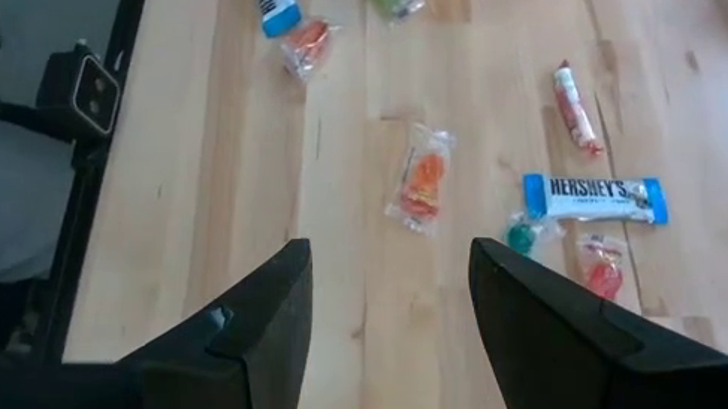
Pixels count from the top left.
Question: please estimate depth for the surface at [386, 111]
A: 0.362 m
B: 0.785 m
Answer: A

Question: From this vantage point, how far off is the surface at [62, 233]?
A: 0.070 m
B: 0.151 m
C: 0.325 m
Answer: C

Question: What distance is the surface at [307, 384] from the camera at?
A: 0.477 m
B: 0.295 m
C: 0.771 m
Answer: B

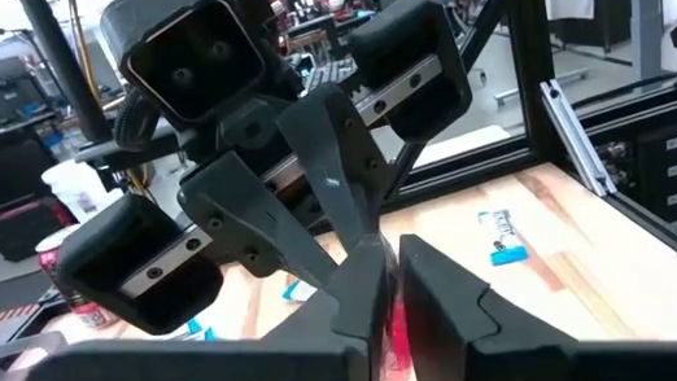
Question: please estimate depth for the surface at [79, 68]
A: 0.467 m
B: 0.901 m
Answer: B

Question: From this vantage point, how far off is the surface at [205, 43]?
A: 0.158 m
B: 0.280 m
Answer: A

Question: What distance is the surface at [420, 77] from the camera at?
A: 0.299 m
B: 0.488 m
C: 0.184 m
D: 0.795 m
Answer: C

